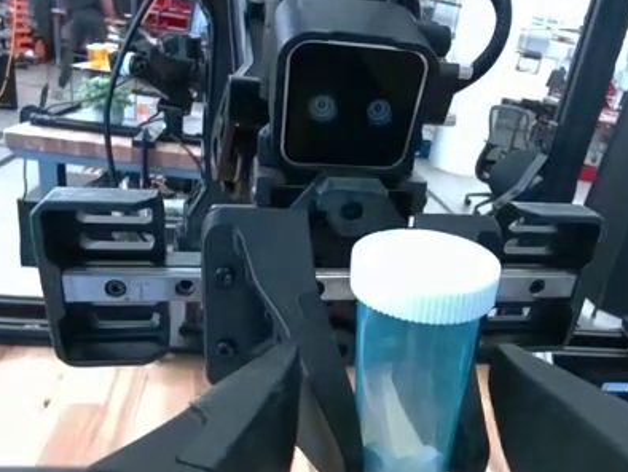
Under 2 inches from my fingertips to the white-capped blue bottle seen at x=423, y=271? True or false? True.
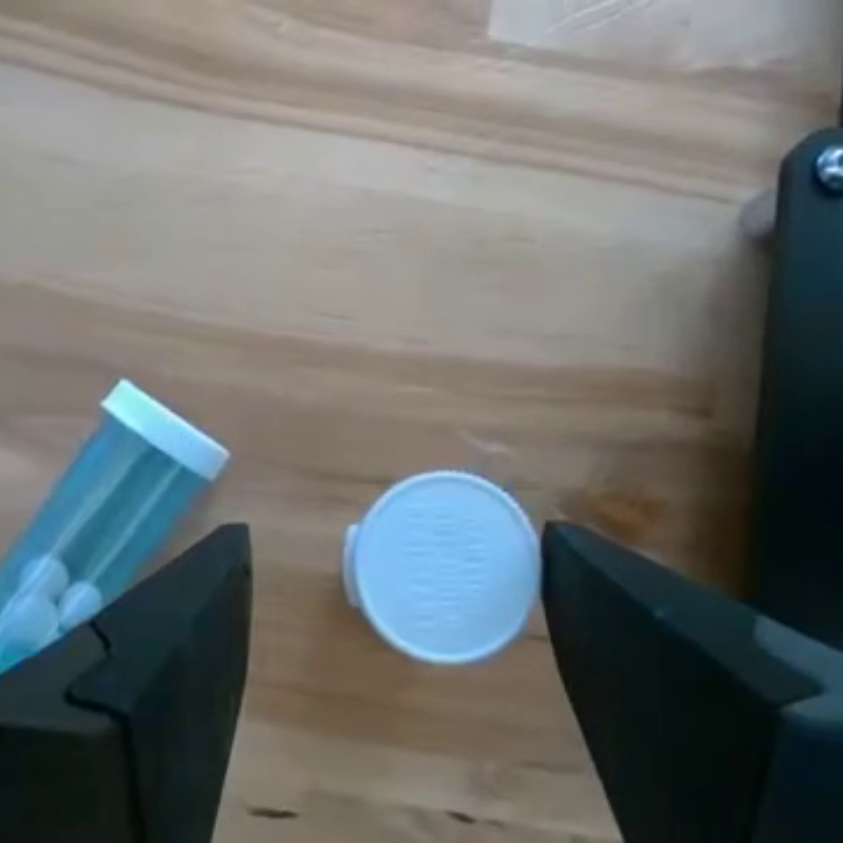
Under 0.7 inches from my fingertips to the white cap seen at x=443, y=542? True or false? True.
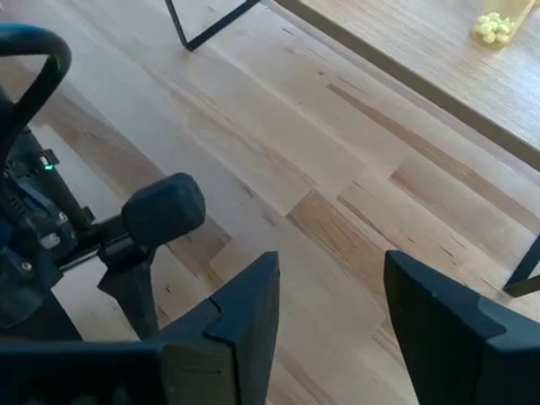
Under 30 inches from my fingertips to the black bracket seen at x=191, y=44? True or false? True.
